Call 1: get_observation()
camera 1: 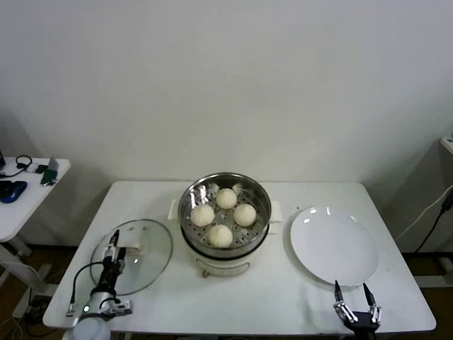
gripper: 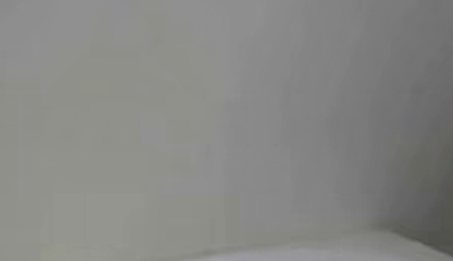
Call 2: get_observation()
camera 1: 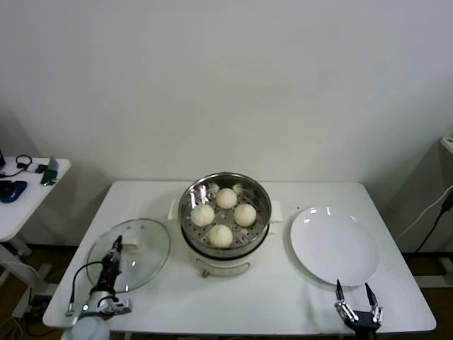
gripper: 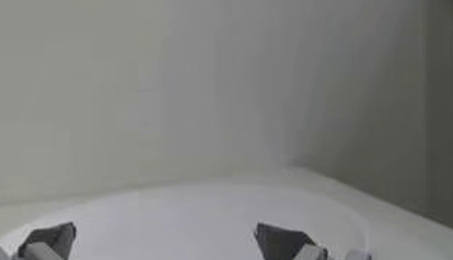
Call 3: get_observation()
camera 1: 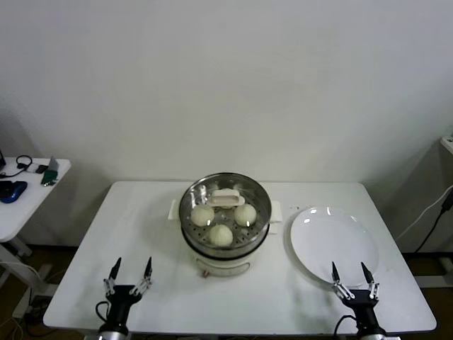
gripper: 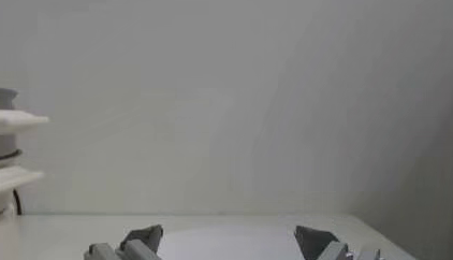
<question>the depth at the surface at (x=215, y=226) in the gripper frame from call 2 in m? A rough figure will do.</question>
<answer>The range from the camera to the surface at (x=215, y=226) in the gripper frame from call 2 is 0.49 m.</answer>
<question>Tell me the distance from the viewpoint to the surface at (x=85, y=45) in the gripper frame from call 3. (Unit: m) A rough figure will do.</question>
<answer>The surface at (x=85, y=45) in the gripper frame from call 3 sits 0.65 m from the camera.</answer>
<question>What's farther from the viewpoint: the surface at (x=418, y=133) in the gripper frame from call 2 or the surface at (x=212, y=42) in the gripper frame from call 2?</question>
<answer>As for the surface at (x=418, y=133) in the gripper frame from call 2 and the surface at (x=212, y=42) in the gripper frame from call 2, the farther away is the surface at (x=418, y=133) in the gripper frame from call 2.</answer>
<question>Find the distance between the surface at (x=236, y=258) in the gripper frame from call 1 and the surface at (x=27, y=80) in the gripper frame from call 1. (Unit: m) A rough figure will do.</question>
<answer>The estimated distance from the surface at (x=27, y=80) in the gripper frame from call 1 to the surface at (x=236, y=258) in the gripper frame from call 1 is 0.38 m.</answer>
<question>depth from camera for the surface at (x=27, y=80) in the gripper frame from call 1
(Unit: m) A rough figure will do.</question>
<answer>The camera sees the surface at (x=27, y=80) in the gripper frame from call 1 at a depth of 0.69 m.</answer>
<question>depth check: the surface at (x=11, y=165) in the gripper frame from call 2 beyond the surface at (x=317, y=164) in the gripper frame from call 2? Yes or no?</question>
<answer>No.</answer>
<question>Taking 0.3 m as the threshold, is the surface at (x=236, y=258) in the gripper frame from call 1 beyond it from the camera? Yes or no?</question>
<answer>Yes.</answer>
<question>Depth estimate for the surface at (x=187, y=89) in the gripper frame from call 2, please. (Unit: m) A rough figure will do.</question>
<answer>The surface at (x=187, y=89) in the gripper frame from call 2 lies at roughly 0.73 m from the camera.</answer>
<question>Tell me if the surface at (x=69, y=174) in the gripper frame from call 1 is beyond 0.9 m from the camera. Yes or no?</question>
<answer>No.</answer>
